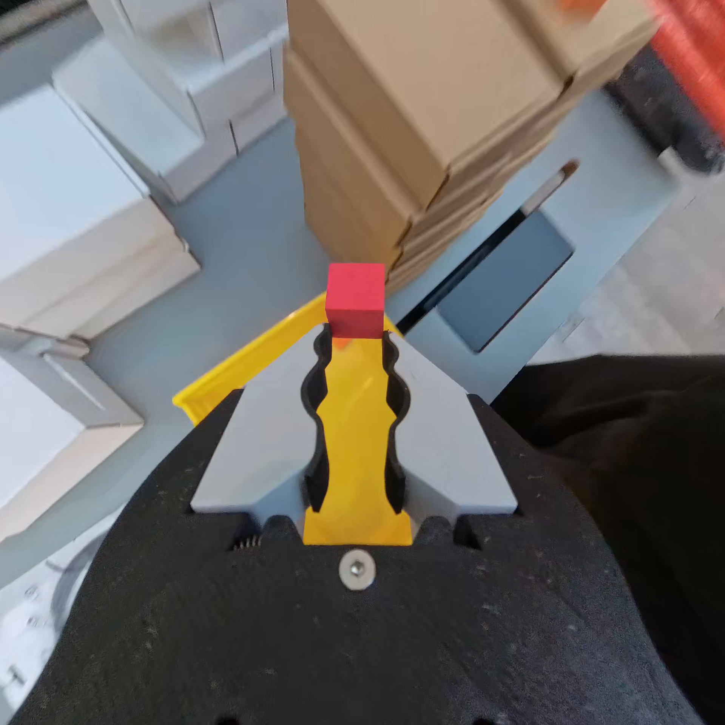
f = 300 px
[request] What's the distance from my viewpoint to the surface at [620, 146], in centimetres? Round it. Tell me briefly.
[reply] 54 centimeters from the camera.
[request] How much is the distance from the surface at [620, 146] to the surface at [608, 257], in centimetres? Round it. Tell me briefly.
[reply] Roughly 21 centimeters in a straight line.
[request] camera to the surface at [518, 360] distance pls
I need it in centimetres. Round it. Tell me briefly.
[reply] Approximately 46 centimeters.
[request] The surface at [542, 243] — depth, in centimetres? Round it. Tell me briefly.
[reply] Estimated at 49 centimeters.
